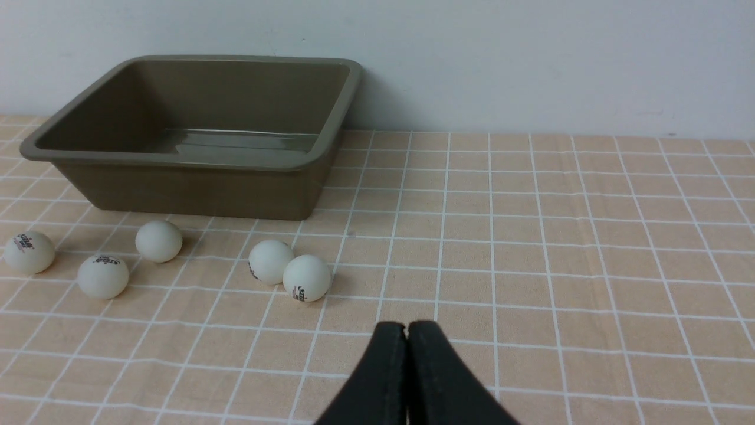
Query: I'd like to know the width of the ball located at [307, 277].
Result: 4.0 centimetres
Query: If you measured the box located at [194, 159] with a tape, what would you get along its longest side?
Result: 30.0 centimetres
